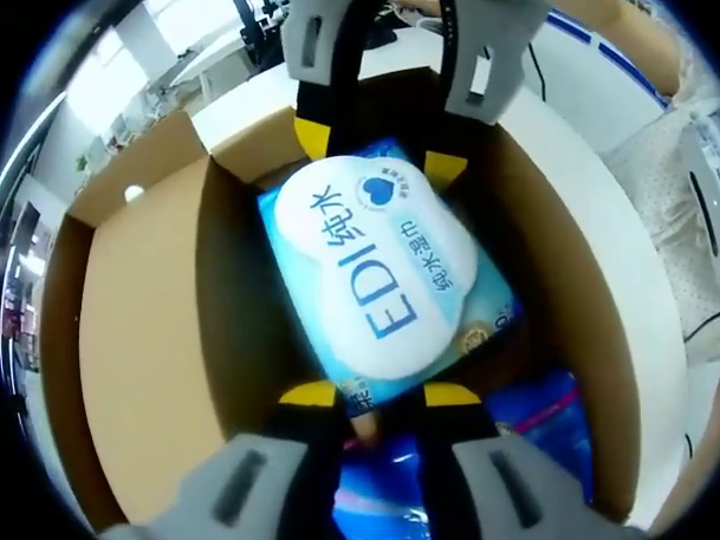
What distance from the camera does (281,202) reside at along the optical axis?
115 millimetres

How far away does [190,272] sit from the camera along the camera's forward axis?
3.72 inches

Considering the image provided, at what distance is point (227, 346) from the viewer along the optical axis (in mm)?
96

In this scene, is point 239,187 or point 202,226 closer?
point 202,226

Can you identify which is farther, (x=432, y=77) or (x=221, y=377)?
(x=432, y=77)

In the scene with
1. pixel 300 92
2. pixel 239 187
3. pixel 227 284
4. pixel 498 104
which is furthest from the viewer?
pixel 239 187

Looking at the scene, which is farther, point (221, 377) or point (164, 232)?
point (164, 232)

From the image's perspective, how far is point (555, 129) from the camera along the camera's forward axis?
0.182m

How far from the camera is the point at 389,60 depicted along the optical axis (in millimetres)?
283

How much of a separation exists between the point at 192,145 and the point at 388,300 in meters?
0.154

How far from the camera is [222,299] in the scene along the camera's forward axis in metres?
0.106

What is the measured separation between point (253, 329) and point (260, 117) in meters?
0.125

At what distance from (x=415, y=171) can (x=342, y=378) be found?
99 mm

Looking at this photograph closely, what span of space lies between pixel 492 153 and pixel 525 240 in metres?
0.047

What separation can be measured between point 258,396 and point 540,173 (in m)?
0.157

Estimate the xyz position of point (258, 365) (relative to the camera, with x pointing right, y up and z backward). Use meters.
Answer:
(-0.052, -0.048, -0.111)

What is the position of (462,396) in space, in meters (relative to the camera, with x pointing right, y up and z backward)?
(0.040, -0.050, -0.082)

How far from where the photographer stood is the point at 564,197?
0.067 metres

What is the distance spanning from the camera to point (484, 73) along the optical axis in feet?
0.774

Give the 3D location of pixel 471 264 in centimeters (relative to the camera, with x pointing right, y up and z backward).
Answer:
(4.7, 0.3, -9.8)

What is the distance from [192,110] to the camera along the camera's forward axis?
2.062 m

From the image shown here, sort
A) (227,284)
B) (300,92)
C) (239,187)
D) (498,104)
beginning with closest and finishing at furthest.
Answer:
1. (498,104)
2. (300,92)
3. (227,284)
4. (239,187)

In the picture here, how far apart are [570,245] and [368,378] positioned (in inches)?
3.86
